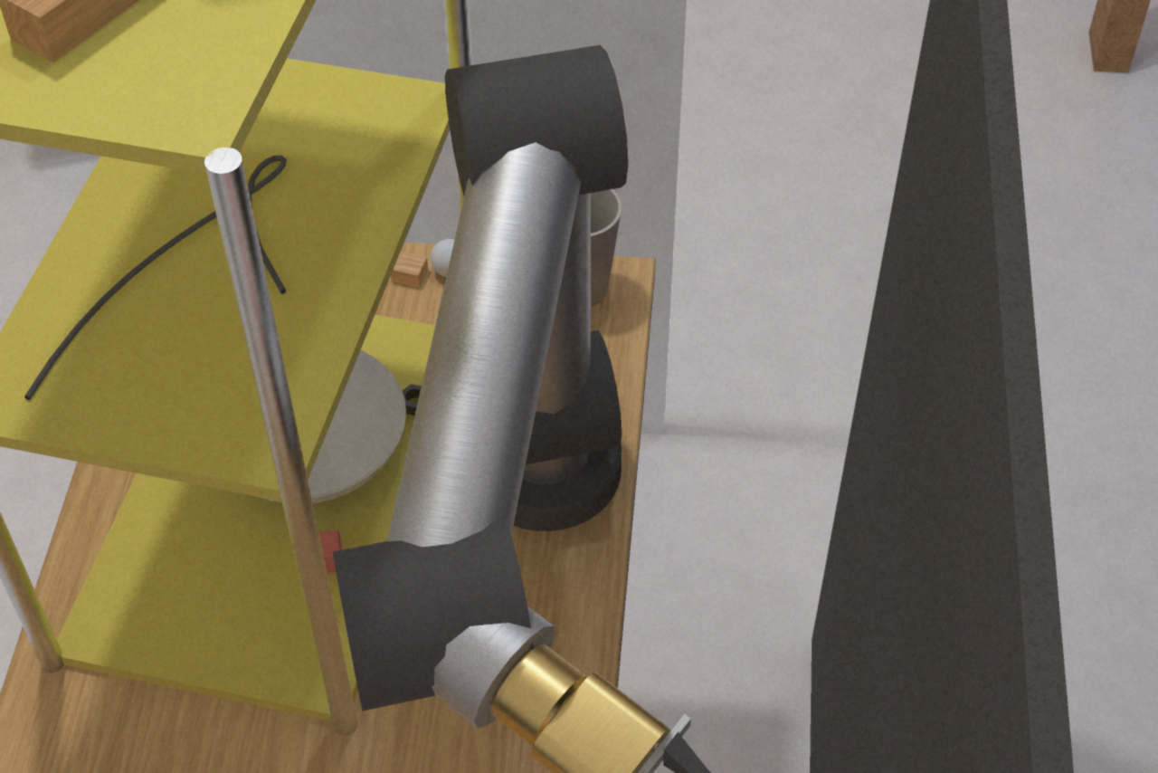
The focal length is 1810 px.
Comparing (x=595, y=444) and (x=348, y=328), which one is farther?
(x=595, y=444)

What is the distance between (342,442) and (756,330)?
1.167 m

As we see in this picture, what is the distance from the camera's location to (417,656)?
1.132m

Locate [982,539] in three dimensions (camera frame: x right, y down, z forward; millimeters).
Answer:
(242, 92, 1083)

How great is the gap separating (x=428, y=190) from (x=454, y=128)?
3.030 feet

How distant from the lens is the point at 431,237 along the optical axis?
2306 mm

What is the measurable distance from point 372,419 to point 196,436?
1.310 feet

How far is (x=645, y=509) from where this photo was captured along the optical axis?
250.0cm

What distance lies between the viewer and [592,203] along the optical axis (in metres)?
1.740

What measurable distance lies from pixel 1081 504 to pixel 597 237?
1.106 m

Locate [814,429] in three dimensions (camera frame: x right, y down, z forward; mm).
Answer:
(337, 61, 2585)

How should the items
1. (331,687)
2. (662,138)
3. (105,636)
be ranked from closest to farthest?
1. (331,687)
2. (105,636)
3. (662,138)

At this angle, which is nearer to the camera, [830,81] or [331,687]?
[331,687]

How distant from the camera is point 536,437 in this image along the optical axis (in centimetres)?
152.3

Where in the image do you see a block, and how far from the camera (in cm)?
(410, 270), 177.8 cm

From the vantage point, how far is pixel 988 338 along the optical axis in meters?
1.115

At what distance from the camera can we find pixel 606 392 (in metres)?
1.522

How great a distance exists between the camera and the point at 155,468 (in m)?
1.249
